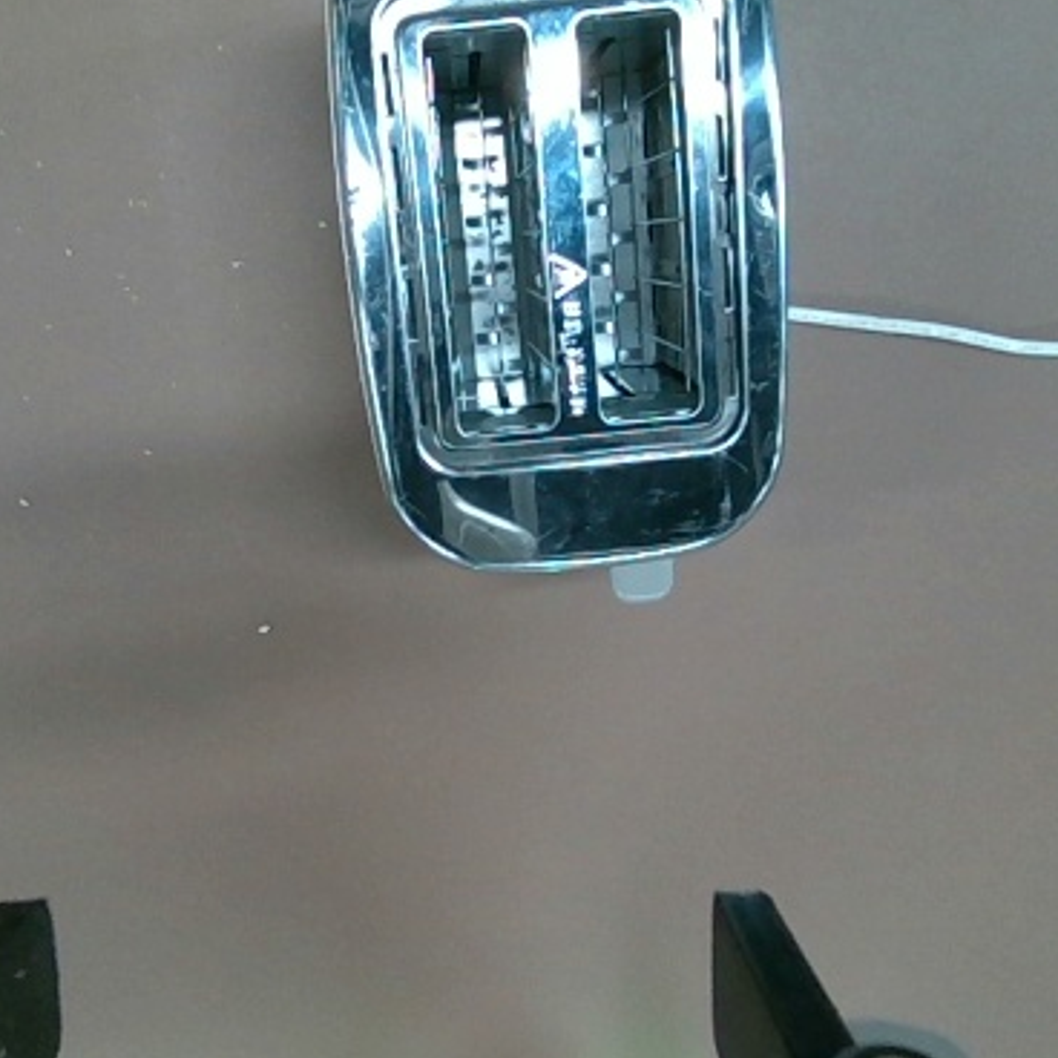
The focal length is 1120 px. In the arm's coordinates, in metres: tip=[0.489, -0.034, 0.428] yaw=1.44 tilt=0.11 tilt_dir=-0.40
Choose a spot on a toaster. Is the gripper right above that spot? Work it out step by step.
Toaster: pixel (562, 202)
Spot straight below the gripper: (441, 523)
Offset right in the image ≈ 0.044 m
Offset up in the image ≈ 0.113 m
Image right, in the arm's axes = (cos(yaw), sin(yaw)) = (cos(1.44), sin(1.44)) = (0.130, 0.991)
Image up, in the arm's axes = (-sin(yaw), cos(yaw)) = (-0.991, 0.130)
Move = offset right × image right + offset up × image up = 0.044 × (0.130, 0.991) + 0.113 × (-0.991, 0.130) = (-0.106, 0.058) m
New position = tip + move = (0.489, -0.034) + (-0.106, 0.058) = (0.383, 0.024) m
Length of the move = √((-0.106)² + 0.058²) = 0.121 m
Lined up (within 0.02 m)? 0.121 ≥ 0.02, so no
